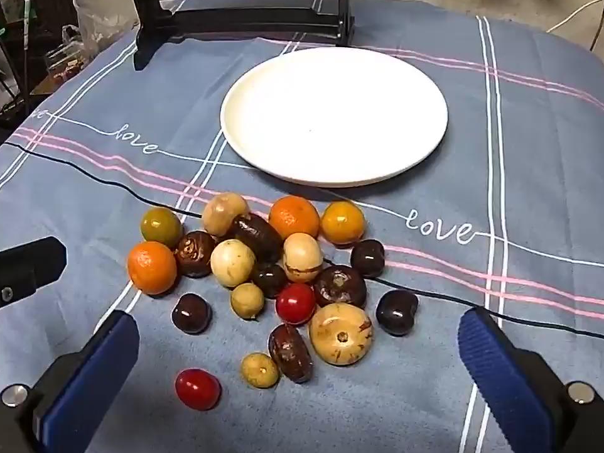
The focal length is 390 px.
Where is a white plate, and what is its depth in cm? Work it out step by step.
Position in the image: (320, 115)
Edge pixels: (220, 116), (447, 116)
Apparent size = 447 - 220 = 227 px
True size ≈ 25.5 cm
Depth = focal length * true size / apparent size = 390 * 25.5 / 227 = 43.8 cm
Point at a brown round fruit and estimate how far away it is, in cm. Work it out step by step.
Position in the image: (341, 331)
Edge pixels: (309, 334), (373, 334)
Apparent size = 373 - 309 = 64 px
True size ≈ 4.5 cm
Depth = focal length * true size / apparent size = 390 * 4.5 / 64 = 27.4 cm
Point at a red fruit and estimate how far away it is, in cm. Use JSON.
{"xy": [198, 388], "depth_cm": 24.5}
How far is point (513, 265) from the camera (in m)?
0.299
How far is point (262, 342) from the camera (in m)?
0.290
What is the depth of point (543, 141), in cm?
38.6
